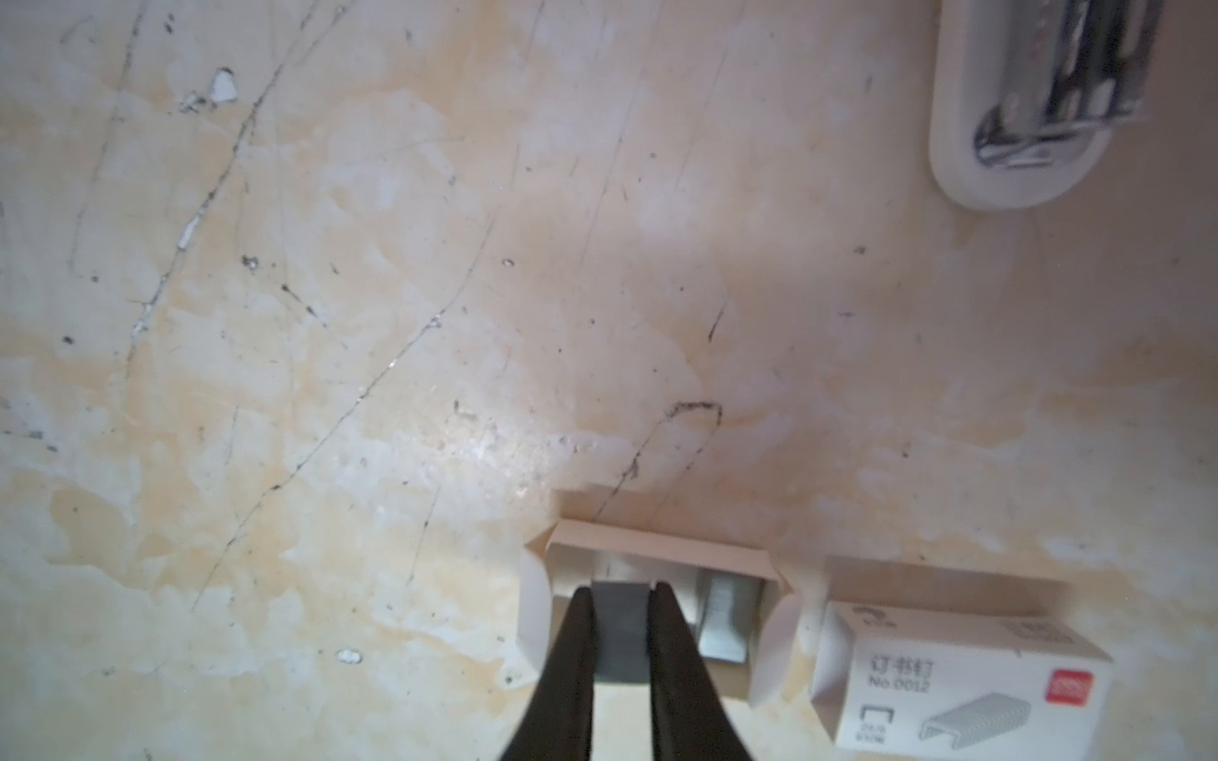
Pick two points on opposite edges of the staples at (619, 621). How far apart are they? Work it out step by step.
Physical span ≈ 2.1 cm
Opposite edges: (618, 685), (620, 582)
Span in pixels = √((620 − 618)² + (685 − 582)²) = 103 px
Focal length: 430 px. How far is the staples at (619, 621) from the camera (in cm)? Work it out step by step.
Depth = focal length × physical span / span in pixels = 430 × 2.1 / 103 = 8.8 cm
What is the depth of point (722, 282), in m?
0.095
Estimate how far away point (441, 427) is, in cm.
10.8
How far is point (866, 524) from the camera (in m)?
0.104
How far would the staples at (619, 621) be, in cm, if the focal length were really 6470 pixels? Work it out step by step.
Depth = focal length × physical span / span in pixels = 6470 × 2.1 / 103 = 131.9 cm
